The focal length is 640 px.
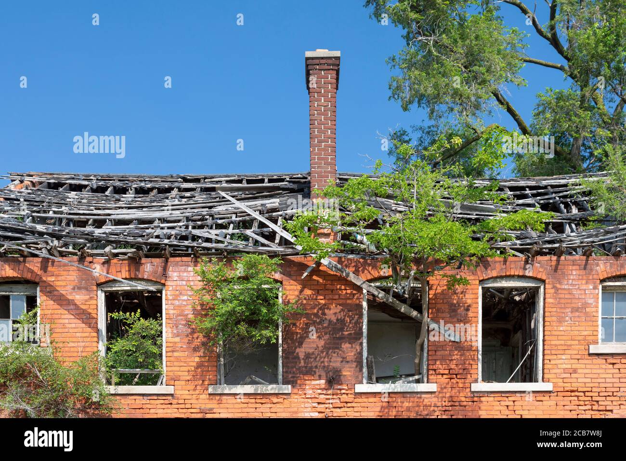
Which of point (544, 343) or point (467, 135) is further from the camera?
point (467, 135)

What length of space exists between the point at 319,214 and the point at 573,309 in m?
4.87

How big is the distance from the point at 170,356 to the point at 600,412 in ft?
25.1

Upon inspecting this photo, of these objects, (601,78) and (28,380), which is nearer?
(28,380)

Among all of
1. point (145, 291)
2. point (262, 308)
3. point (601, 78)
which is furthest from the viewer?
point (601, 78)

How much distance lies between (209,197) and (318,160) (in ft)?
8.85

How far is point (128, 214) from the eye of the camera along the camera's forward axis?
12609mm

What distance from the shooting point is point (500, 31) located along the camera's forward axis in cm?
2127

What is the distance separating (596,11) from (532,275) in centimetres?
1470

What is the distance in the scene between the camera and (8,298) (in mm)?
12172

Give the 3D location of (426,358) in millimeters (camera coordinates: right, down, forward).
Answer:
(2038, 2288, 11414)

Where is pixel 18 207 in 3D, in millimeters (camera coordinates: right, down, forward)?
(-5959, -473, 12906)

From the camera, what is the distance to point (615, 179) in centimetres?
1236

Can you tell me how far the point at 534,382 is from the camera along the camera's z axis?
11.4m

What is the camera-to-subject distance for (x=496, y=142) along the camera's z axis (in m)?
10.7

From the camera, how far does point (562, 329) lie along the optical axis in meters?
11.3

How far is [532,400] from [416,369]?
6.91 feet

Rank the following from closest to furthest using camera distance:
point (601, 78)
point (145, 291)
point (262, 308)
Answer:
point (262, 308) < point (145, 291) < point (601, 78)

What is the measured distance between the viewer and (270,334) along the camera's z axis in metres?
10.8

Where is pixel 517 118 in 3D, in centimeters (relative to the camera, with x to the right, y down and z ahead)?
(770, -420, 2403)

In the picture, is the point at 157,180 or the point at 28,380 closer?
the point at 28,380

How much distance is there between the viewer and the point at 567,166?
22.2m

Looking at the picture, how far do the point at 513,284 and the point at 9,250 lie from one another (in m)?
9.10
